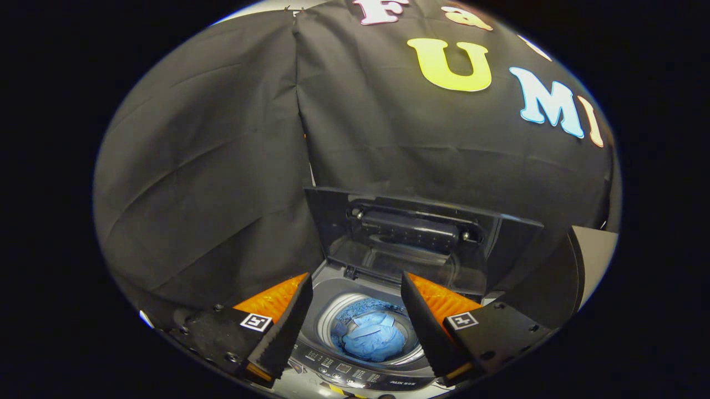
Prompt: How far is the point at (331, 138) from where the picture was taken? Report lengths in m. Digits only.
Response: 0.669

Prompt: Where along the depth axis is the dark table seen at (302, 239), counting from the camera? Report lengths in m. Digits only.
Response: not found

Prompt: Estimate depth: the black cloth wall seen at (211, 166). Report lengths in m. Digits only.
Response: 0.444

Prompt: Find a washer and give the pixel.
Response: (332, 288)

